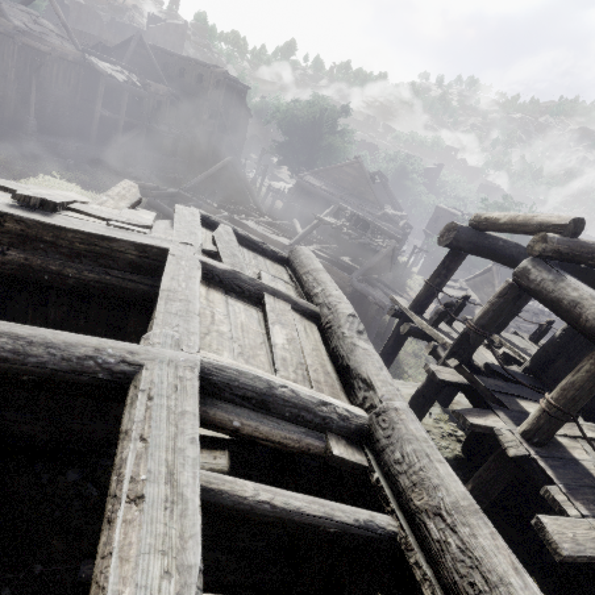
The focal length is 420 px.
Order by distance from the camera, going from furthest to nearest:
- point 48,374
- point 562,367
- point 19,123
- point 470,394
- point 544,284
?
point 19,123
point 562,367
point 470,394
point 544,284
point 48,374

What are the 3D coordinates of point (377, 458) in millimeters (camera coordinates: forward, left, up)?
(3589, -696, -1423)

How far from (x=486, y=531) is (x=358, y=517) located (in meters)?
0.84

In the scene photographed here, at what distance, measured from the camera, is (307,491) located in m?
5.13

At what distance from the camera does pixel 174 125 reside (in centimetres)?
4484

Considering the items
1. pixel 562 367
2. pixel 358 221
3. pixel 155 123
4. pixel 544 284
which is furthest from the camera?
pixel 155 123

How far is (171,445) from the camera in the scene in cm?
230

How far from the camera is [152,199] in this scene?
27319mm

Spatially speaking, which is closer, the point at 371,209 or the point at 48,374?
the point at 48,374

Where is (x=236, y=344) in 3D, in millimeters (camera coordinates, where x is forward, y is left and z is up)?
(4136, 613, -475)

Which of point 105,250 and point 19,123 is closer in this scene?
point 105,250

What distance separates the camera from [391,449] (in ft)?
11.3

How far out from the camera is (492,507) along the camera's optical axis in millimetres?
8521

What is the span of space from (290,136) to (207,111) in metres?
11.8

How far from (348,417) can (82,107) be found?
3841 cm

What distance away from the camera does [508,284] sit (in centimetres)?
772

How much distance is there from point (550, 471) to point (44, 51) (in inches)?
1470

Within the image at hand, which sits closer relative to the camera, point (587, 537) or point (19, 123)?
point (587, 537)

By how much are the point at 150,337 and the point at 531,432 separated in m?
5.81

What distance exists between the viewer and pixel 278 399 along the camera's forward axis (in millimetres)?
3466

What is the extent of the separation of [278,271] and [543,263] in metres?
4.43

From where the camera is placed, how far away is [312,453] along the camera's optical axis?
3487 mm

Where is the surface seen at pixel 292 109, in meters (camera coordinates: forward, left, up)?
(52.68, 0.66, 21.93)
